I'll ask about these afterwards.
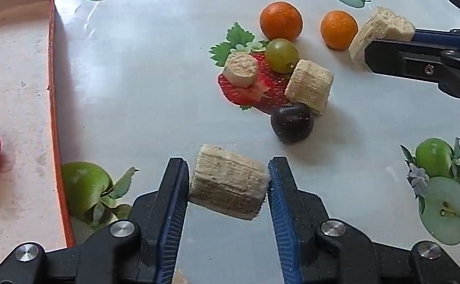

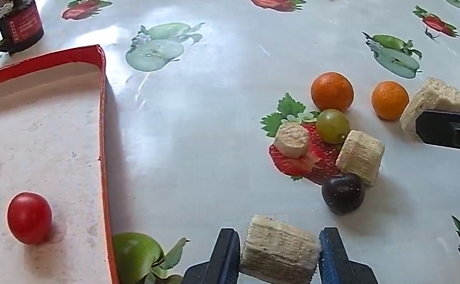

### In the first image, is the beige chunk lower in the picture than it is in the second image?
No

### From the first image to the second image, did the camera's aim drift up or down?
Up

